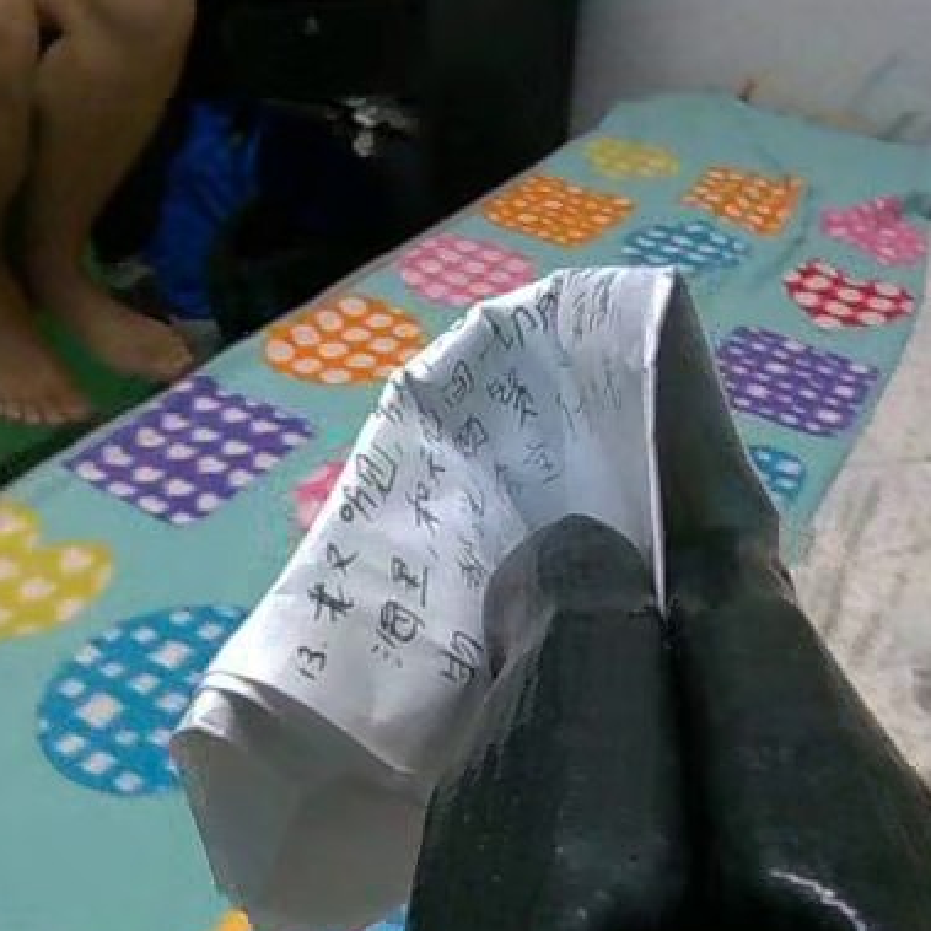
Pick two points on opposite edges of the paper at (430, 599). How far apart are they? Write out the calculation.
Physical size ~ 7.1 cm
Opposite edges: (215, 872), (669, 298)
Apparent size = sqrt((669 - 215)**2 + (872 - 298)**2) = 732 px
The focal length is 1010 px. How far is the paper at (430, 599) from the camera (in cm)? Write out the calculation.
Depth = focal length * physical size / apparent size = 1010 * 7.1 / 732 = 9.8 cm
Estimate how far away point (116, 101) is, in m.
0.88
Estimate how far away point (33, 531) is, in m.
0.63
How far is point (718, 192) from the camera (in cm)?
110.5
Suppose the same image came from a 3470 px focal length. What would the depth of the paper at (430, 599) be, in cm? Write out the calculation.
Depth = focal length * physical size / apparent size = 3470 * 7.1 / 732 = 33.7 cm
